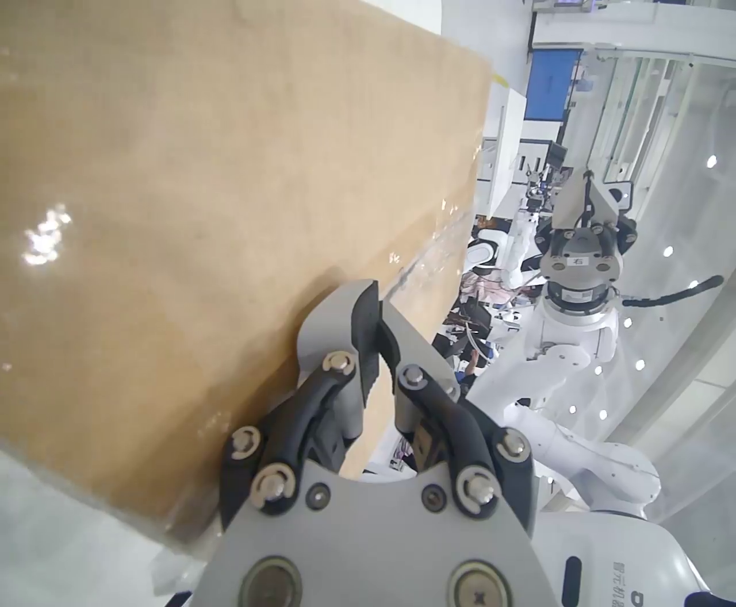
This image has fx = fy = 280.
the box at (x=172, y=201) observed depth (inches): 2
the point at (x=382, y=421) vs the point at (x=660, y=203) closest: point at (x=382, y=421)
the box at (x=172, y=201) to the point at (x=660, y=203) straight line (inches): 276
the point at (x=647, y=77) depth estimate (inches): 155
the point at (x=422, y=51) camera distance (inches): 4
spatial distance the point at (x=364, y=52) to the point at (x=382, y=421) (inches): 9
